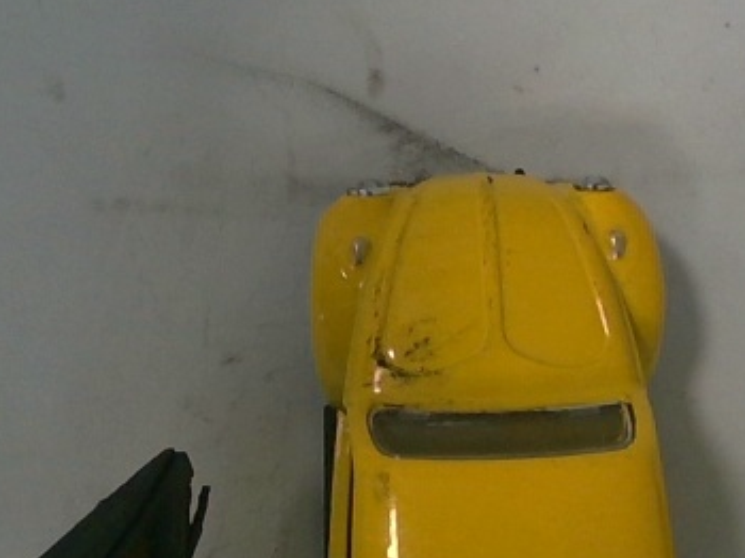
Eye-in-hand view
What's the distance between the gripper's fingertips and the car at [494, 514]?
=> 1.0 centimetres
